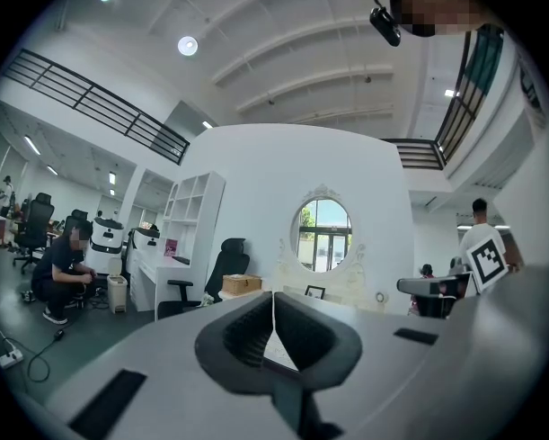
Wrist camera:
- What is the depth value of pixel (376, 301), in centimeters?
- 60.7 centimeters
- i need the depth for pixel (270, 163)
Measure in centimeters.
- 146.1 centimeters
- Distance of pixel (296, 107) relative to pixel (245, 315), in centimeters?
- 595.6 centimeters
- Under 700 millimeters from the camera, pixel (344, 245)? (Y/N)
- N
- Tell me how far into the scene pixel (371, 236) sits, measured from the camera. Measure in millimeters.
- 817 millimeters
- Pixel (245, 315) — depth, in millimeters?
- 72 millimeters
